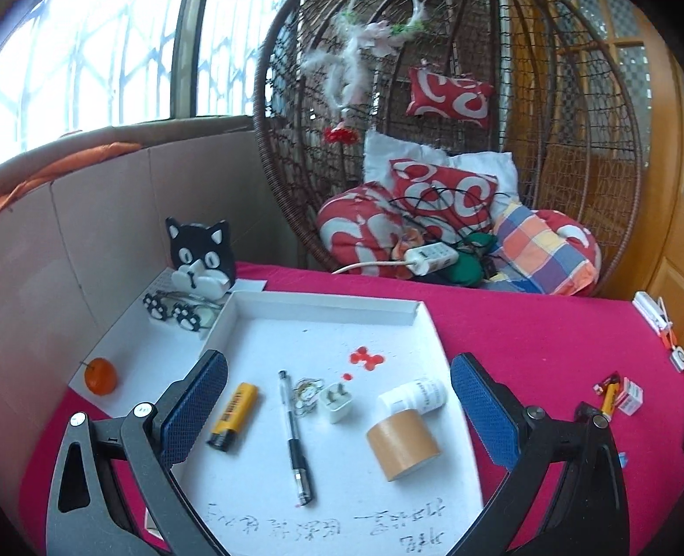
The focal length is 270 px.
the white plug adapter at column 336, row 402 z-depth: 22.8cm.
the black pen at column 295, row 437 z-depth: 21.5cm.
the small keychain charm at column 306, row 391 z-depth: 25.3cm.
the cat stand at column 202, row 262 z-depth: 35.9cm.
